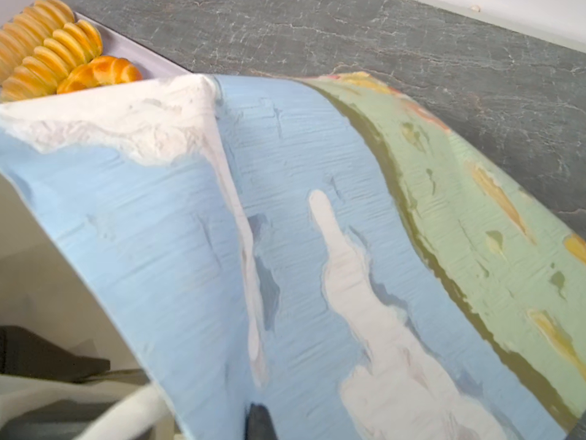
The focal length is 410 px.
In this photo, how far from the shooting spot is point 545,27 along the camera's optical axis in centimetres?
47.4

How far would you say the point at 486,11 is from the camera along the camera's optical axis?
49.2cm

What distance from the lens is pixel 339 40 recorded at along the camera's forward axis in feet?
1.60

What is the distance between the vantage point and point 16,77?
445mm

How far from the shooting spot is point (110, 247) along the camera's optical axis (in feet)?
0.27

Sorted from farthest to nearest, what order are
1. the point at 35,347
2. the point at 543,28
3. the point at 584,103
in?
the point at 543,28, the point at 584,103, the point at 35,347

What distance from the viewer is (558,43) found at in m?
0.46

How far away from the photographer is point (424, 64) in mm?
461

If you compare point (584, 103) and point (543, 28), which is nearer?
point (584, 103)

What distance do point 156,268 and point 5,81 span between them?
550mm

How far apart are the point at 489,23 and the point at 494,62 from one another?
60 mm

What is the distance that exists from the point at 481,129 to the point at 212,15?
35.5cm

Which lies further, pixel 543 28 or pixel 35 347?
pixel 543 28

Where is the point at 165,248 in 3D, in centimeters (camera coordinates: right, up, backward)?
(-2.8, -0.6, -8.8)

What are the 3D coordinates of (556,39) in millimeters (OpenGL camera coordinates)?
(272, 180, -466)

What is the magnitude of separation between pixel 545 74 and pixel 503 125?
3.10 inches

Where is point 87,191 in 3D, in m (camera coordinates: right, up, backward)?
(-0.047, 0.006, -0.088)

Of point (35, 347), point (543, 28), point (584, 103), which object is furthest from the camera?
point (543, 28)

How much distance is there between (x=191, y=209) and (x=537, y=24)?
0.52 meters

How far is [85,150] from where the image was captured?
94mm

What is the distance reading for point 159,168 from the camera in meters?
0.10

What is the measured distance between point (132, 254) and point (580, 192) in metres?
0.40
